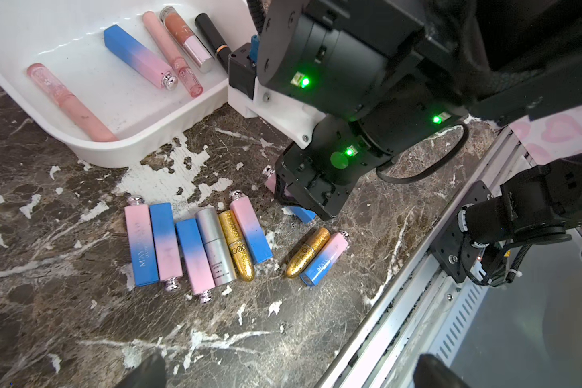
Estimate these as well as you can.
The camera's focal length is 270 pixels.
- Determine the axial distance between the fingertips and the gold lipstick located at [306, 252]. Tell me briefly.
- About 199 millimeters, forward only.
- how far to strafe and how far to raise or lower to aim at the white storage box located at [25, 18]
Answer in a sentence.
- Move 240 millimeters left and 126 millimeters up to align with the white storage box.
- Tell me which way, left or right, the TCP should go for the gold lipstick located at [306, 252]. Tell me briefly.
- Right, I think.
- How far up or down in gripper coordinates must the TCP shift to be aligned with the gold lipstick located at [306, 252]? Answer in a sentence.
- In gripper coordinates, the vertical correction needed to align with the gold lipstick located at [306, 252] is 91 millimeters down.
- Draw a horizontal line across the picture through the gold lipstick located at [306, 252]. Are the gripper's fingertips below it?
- Yes.
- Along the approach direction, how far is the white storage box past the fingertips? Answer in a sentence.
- That'd be 231 millimeters.
